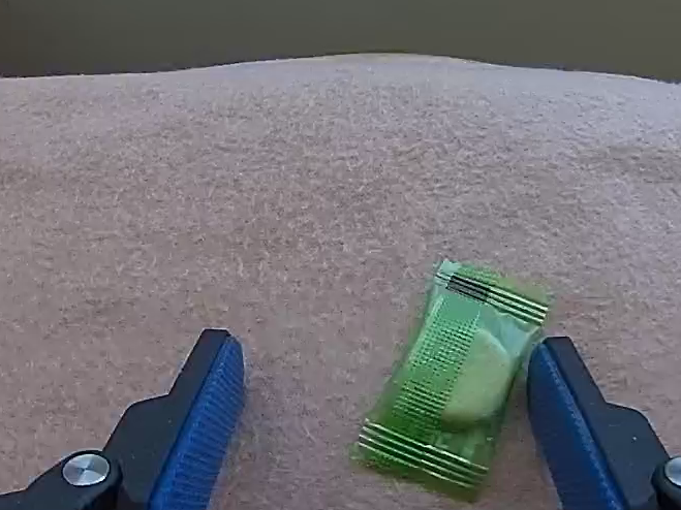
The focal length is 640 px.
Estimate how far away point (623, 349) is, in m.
0.12
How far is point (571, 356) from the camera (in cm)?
10.8
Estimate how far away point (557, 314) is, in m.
0.13
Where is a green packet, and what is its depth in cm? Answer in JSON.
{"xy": [449, 375], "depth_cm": 11.8}
